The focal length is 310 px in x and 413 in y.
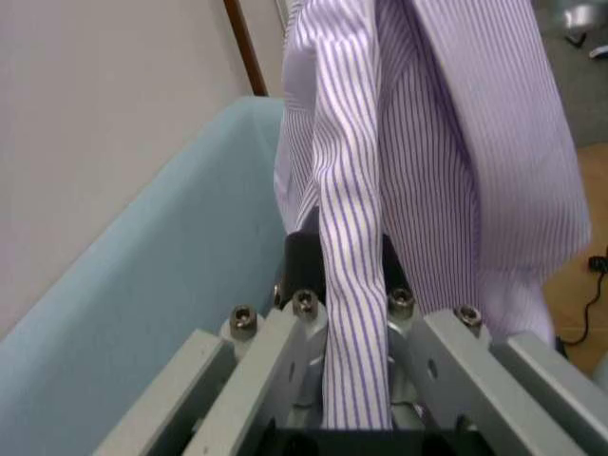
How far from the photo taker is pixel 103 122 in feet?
1.979

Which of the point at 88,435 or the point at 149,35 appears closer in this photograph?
the point at 88,435

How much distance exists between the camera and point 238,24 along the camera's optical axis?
3.276ft

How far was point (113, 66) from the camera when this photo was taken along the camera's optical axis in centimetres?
63.2

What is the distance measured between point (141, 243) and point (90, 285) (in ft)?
0.344

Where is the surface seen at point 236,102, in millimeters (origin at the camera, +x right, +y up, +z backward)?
(-198, 298, -951)

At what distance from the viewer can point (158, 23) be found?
735mm

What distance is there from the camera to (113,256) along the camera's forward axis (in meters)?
0.568

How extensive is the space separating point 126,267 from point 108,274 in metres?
0.031

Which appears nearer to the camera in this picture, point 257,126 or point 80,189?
point 80,189

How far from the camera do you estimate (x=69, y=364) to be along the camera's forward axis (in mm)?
471

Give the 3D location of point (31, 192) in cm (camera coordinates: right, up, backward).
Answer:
(-43.4, 4.6, -49.4)

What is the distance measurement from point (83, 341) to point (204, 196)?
0.345 meters

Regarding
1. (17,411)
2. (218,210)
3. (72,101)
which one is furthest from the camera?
(218,210)

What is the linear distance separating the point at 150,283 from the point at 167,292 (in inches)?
1.66

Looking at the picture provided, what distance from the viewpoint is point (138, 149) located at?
0.667m

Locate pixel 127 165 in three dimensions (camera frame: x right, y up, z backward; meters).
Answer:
(-0.362, 0.101, -0.642)

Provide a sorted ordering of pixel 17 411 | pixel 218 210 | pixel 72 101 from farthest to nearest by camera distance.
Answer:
pixel 218 210 → pixel 72 101 → pixel 17 411

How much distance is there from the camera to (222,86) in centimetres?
91.6

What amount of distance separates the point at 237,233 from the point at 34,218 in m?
0.431

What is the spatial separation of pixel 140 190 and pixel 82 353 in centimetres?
27.9

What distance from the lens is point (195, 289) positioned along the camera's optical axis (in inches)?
27.60

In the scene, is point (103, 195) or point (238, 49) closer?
point (103, 195)
